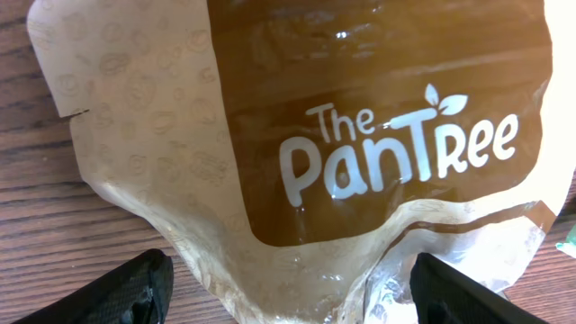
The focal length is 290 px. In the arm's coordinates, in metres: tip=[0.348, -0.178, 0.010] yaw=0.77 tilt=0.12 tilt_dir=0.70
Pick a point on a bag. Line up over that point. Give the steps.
Bag: at (290, 281)
Where the gripper would land: (286, 266)
Error right in the image ≈ 0.001 m
Error up in the image ≈ 0.001 m
Image right, in the arm's axes = (cos(yaw), sin(yaw)) = (cos(0.77), sin(0.77)) = (0.718, 0.696)
Image up, in the arm's axes = (-sin(yaw), cos(yaw)) = (-0.696, 0.718)
Move = error right * image right + error up * image up = 0.001 * (0.718, 0.696) + 0.001 * (-0.696, 0.718) = (0.000, 0.001) m
Goal = tip + move = (0.348, -0.178) + (0.000, 0.001) = (0.348, -0.177) m
Distance to move = sqrt(0.000^2 + 0.001^2) = 0.001 m
Already lined up (within 0.02 m)? 0.001 < 0.02, so yes
